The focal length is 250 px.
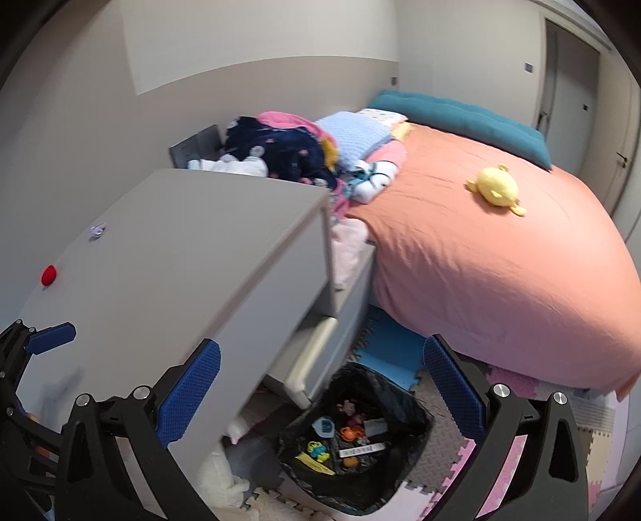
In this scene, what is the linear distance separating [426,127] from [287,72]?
109.1 cm

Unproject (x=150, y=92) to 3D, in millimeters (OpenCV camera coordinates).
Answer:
(-417, -435, 372)

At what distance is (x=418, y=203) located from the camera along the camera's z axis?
2.465ft

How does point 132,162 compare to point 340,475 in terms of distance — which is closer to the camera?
point 132,162

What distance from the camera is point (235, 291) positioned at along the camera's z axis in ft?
0.723

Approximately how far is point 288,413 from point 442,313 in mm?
636

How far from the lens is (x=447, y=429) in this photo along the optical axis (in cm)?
66.5

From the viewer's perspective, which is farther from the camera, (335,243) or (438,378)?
(335,243)

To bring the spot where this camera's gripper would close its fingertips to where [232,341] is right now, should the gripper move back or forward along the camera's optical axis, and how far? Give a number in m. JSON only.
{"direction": "forward", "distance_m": 0.107}

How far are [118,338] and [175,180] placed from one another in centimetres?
36.2

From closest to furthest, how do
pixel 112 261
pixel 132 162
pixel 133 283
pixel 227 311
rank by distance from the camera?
pixel 227 311, pixel 133 283, pixel 112 261, pixel 132 162

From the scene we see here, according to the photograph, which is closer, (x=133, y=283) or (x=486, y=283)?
(x=133, y=283)

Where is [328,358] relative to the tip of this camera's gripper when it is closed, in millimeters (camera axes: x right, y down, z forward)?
(21, 198, 497)

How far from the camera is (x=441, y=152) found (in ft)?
3.504

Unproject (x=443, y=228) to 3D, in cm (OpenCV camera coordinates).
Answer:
(37.3, -12.8, 67.6)

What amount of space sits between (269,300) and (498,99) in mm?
2901

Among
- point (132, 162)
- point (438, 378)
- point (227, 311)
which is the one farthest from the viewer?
point (132, 162)

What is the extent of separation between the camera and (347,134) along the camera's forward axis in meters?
0.788

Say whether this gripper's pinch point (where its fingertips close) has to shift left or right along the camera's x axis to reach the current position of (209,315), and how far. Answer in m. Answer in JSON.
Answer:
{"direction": "left", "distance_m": 0.101}

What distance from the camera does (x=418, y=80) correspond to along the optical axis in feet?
6.087

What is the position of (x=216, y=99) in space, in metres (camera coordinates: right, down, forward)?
(-0.308, -0.508, 0.557)

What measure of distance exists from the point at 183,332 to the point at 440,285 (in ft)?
2.208

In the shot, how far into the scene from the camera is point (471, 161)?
3.324 feet

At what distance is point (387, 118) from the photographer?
1.183m

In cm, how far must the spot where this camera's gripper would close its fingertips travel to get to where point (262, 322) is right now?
17.1

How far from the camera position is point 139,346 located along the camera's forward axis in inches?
7.22

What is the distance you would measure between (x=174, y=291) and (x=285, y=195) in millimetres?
190
